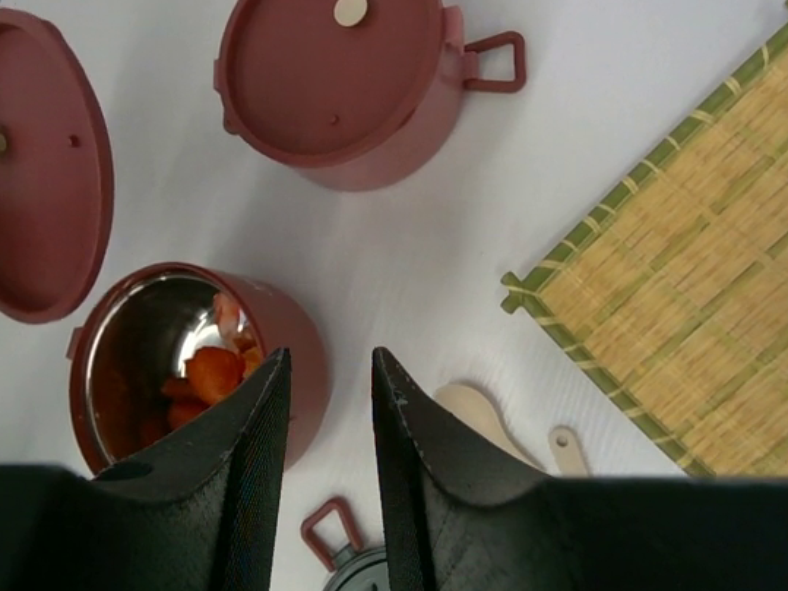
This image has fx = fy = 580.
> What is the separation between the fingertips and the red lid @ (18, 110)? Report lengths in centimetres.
21.3
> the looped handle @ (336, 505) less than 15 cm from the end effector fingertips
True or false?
False.
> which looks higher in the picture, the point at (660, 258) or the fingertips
The point at (660, 258).
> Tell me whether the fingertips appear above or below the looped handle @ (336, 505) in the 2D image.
Above.
